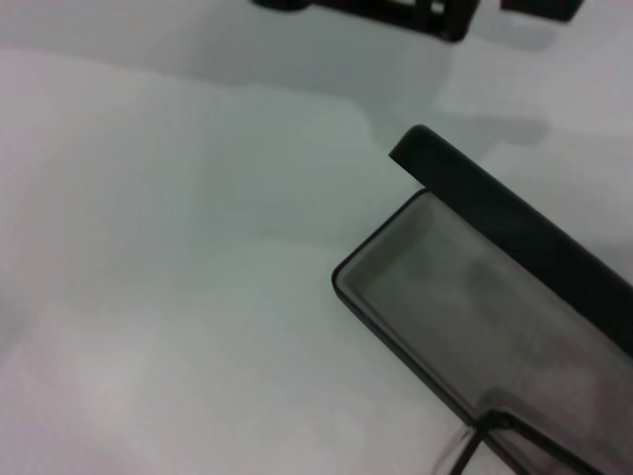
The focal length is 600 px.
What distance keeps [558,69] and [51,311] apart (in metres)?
0.27

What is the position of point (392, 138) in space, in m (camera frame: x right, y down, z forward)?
(0.034, -0.049, 0.291)

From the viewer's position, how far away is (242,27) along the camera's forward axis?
32.3cm

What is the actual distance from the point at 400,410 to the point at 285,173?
12.1 cm

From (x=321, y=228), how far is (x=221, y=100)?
8.9cm

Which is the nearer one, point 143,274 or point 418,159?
point 418,159

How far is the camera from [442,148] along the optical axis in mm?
202

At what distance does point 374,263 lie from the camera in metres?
0.26

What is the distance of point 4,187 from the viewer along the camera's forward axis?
0.30m

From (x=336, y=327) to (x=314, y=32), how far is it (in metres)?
0.16

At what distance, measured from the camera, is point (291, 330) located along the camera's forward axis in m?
0.26

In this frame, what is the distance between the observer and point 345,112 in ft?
0.98

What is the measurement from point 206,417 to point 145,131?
0.15 meters

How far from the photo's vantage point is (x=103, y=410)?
0.26 meters

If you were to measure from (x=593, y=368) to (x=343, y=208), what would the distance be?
124mm

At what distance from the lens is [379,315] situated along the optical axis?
0.835ft

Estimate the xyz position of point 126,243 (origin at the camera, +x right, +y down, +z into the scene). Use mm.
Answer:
(-93, 2, 283)

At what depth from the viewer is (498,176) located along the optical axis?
0.28m

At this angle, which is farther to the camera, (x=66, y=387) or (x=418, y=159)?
(x=66, y=387)

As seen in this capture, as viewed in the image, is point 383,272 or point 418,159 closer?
point 418,159

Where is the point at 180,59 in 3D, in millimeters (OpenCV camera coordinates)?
(-76, -95, 319)
